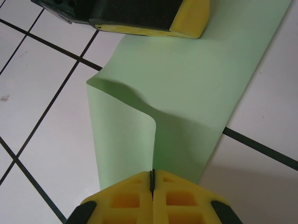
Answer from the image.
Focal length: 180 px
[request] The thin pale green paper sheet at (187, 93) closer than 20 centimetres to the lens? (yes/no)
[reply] Yes
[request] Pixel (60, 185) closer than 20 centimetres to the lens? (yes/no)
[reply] Yes
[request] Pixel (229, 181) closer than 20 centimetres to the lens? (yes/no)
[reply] Yes
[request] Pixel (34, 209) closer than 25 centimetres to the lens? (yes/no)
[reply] Yes
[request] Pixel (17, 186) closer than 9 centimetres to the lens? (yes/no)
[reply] No
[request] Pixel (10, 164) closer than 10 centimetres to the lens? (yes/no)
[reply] No
